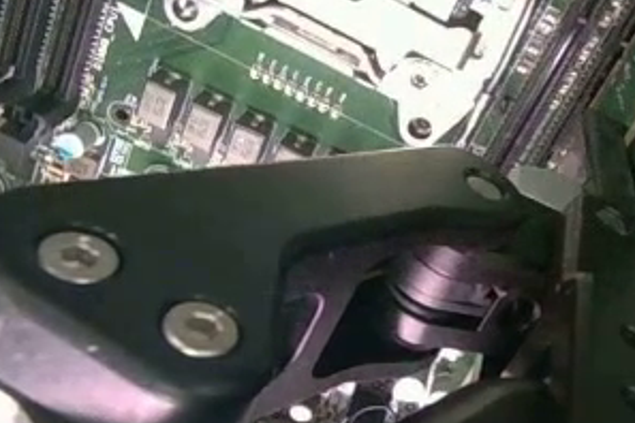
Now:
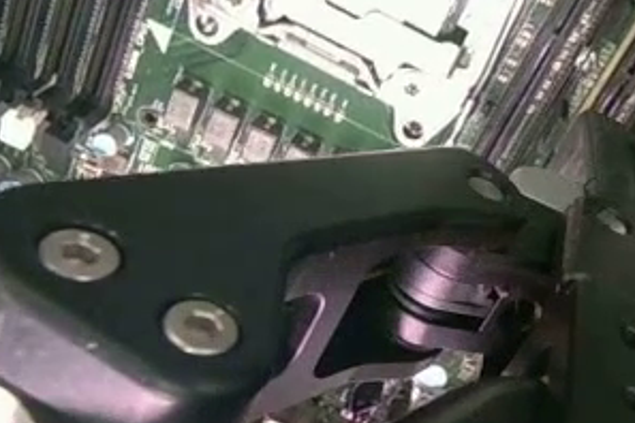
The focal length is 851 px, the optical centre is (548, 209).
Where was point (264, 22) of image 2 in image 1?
[249, 4]
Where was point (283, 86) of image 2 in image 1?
[272, 78]
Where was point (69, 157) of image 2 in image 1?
[31, 159]
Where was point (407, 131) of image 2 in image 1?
[413, 129]
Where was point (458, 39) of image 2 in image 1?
[471, 24]
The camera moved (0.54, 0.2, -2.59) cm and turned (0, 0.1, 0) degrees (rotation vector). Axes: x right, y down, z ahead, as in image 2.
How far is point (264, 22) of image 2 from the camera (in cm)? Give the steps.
Match in image 1: (249, 4)
Lens distortion: small
With the camera's turn undone = (249, 4) rotated by (0, -0.1, 0) degrees = (247, 4)
Parallax in y = 4 − 22 = -18 px
Pixels from centre = 4 − 209 = -205 px
Depth = (focal length × move down − pixels from centre × move ahead) ÷ parallax = (851 × 0.2 − (-205) × (-2.59)) ÷ (-18) = (170.2 − 530.95) ÷ (-18) = -360.75 ÷ (-18) = 20.0 cm
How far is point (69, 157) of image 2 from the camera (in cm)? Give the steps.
Match in image 1: (31, 159)
Lens distortion: too large to triangulate
Depth ≈ 22.6 cm
